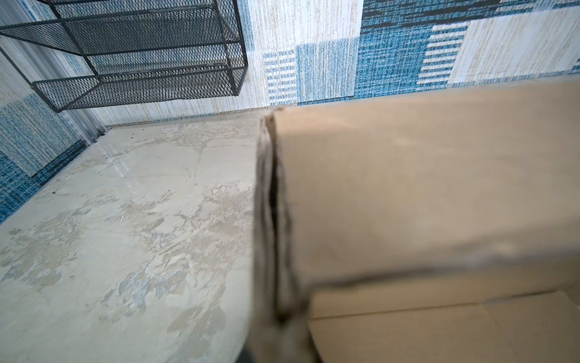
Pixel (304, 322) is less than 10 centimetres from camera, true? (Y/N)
N
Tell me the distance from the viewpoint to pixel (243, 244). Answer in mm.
218 millimetres, roughly.
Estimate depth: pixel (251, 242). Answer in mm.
Looks like 218 millimetres.
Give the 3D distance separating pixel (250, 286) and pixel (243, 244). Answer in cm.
Approximately 4.3 centimetres.
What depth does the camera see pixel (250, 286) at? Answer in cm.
18.6 centimetres, roughly.
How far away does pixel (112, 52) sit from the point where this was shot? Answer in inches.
Somewhere near 16.0 inches.
